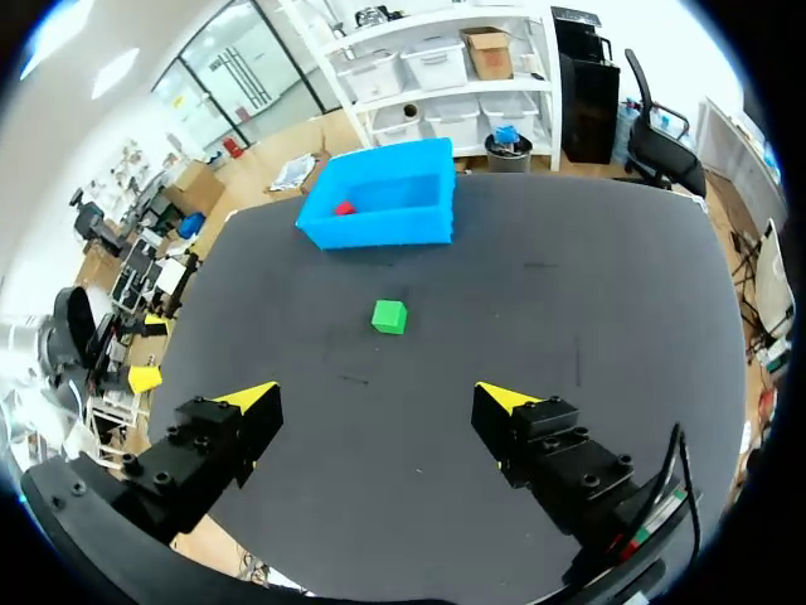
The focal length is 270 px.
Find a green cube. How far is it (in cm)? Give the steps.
Position in the image: (391, 314)
Opposite edges: (372, 314), (406, 319)
Span in the image = √((406 − 372)² + (319 − 314)²) = 34 px
Physical span ≈ 3.8 cm
Distance = focal length × physical span ÷ span in the image = 270 × 3.8 ÷ 34 = 30.2 cm
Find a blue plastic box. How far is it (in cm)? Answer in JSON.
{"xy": [398, 185], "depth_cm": 43.8}
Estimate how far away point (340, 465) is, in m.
0.26
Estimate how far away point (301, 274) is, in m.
0.42
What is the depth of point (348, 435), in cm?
27.3
